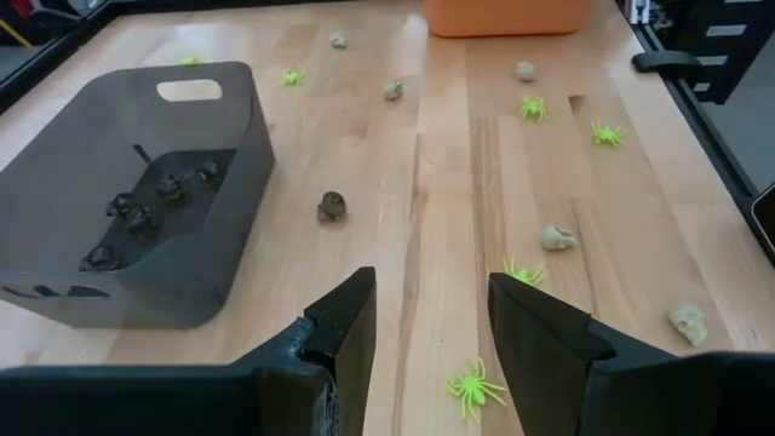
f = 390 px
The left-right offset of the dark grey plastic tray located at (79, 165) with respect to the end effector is 24.7cm left.
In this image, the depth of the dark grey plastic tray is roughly 29.4cm.
